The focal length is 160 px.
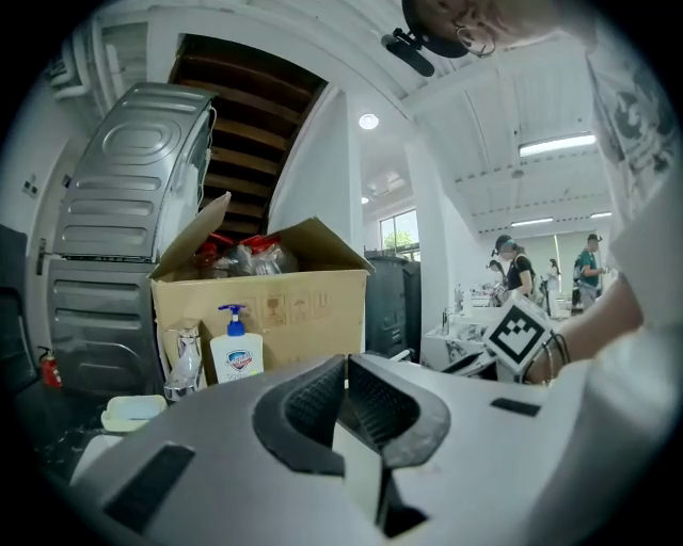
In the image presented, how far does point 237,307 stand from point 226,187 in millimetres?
1790

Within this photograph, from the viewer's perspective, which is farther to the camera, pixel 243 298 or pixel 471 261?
pixel 471 261

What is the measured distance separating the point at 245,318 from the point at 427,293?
137.7cm

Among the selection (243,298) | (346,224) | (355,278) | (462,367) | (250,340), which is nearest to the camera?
(462,367)

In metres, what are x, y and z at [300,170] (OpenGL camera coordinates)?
(-0.432, 1.037, -1.431)

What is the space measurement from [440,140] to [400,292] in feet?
6.801

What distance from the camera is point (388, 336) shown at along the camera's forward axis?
1.091 meters

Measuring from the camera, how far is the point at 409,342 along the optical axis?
4.432 feet

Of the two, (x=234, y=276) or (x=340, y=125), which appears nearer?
(x=234, y=276)

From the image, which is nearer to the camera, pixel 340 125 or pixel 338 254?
pixel 338 254

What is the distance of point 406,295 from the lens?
1449 mm

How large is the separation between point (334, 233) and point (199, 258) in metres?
0.548

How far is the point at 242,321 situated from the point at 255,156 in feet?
5.904

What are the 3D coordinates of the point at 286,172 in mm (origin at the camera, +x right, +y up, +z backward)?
(-715, 1271, -1773)

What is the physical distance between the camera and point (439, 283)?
122.2 cm

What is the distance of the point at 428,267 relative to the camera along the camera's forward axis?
1305mm

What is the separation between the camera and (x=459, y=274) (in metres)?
4.607

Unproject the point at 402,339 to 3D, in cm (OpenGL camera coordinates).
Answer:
(49.1, -55.4, -122.8)

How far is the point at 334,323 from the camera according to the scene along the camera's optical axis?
0.425 metres

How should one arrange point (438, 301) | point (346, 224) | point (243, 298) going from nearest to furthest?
point (243, 298) → point (346, 224) → point (438, 301)

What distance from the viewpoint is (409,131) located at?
130.5 cm

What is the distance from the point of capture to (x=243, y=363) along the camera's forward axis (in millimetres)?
226

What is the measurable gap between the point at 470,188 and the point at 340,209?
3011mm
